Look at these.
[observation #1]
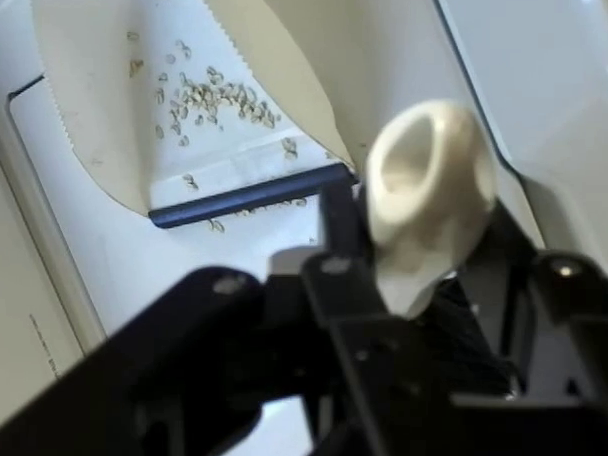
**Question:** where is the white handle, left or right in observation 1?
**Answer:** Right

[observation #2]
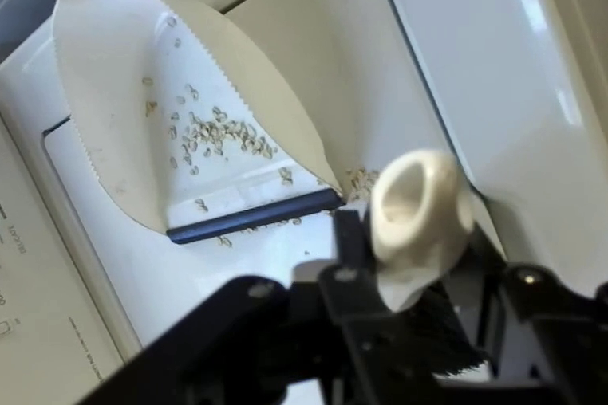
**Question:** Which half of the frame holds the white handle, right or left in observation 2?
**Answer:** Right

